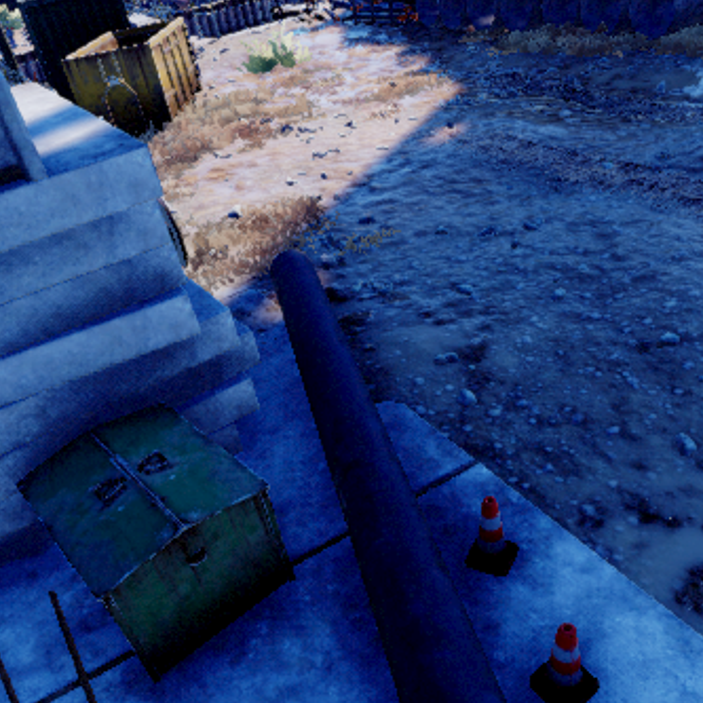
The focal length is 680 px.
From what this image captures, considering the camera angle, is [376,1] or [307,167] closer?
[307,167]

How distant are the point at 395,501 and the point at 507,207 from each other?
18.8 feet

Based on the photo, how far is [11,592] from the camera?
449cm

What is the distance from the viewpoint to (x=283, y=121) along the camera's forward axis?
14.5 meters

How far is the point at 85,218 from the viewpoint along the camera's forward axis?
4137mm

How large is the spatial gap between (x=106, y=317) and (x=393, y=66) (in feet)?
49.6

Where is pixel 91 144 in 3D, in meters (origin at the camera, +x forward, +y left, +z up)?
(4.44, 1.64, 1.26)

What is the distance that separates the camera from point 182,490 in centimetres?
376

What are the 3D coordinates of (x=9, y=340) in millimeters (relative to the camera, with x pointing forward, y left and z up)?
(4205, 2122, 42)

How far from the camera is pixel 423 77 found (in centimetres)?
1527

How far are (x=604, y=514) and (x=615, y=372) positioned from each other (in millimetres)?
1521

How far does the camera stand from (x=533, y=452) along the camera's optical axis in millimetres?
4921

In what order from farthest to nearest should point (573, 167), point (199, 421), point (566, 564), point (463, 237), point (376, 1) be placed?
point (376, 1)
point (573, 167)
point (463, 237)
point (199, 421)
point (566, 564)

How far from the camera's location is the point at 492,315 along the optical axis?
647 cm

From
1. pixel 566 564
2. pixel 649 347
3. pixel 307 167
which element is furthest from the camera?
pixel 307 167

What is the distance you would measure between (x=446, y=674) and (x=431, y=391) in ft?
9.71

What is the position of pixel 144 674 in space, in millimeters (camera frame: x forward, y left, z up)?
(3754, 1226, -1918)

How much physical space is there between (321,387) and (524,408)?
161 centimetres

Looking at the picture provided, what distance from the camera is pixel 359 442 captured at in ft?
14.8

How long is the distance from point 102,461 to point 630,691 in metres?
3.25

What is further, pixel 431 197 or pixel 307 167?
pixel 307 167

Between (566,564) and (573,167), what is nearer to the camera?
(566,564)

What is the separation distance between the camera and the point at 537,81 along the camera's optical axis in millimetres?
14037
